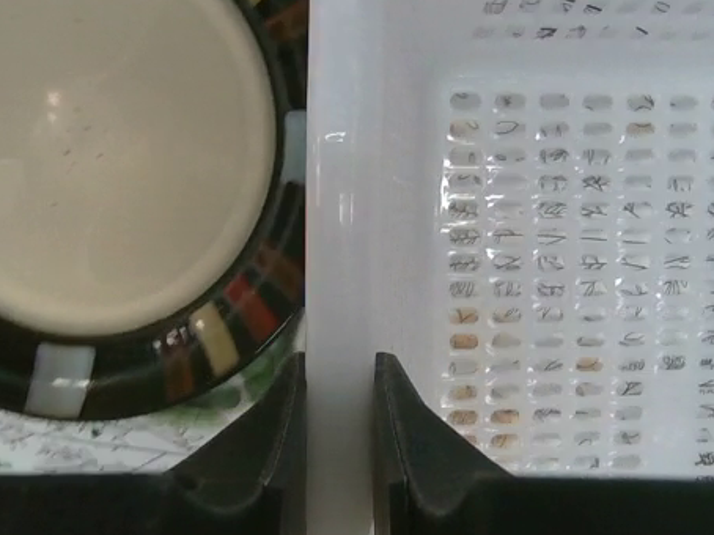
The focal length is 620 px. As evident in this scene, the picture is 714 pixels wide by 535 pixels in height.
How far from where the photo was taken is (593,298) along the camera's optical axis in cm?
25.4

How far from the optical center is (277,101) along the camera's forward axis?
23.1 cm

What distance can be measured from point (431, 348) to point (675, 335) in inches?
3.97

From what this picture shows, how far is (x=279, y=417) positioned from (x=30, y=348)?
0.607 feet

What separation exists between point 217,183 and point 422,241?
0.09m

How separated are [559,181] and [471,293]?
0.188ft

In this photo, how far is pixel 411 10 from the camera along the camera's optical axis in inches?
8.01

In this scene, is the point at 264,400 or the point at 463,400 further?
the point at 463,400

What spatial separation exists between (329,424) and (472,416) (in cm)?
14.0

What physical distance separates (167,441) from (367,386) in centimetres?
16.7

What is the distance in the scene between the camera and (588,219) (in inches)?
9.91

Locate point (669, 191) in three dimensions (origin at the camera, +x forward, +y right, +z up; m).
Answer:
(0.250, 0.126, 0.031)

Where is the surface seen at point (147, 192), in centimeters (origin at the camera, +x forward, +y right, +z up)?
(24.2, -8.2, 2.9)

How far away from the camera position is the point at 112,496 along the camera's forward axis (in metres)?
0.03

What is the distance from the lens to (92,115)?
241 millimetres

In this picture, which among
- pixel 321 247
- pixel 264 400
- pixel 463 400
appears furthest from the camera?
pixel 463 400

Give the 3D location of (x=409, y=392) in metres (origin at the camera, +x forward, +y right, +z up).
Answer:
(0.113, 0.010, -0.023)

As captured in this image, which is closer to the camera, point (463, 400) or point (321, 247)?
point (321, 247)

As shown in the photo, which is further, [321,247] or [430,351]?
[430,351]

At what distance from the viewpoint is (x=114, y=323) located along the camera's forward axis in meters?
0.24

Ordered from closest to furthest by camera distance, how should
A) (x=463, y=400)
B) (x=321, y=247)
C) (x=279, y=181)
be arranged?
1. (x=321, y=247)
2. (x=279, y=181)
3. (x=463, y=400)

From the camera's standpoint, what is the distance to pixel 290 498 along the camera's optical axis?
7.5 cm

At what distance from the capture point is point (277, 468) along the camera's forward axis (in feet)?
0.26
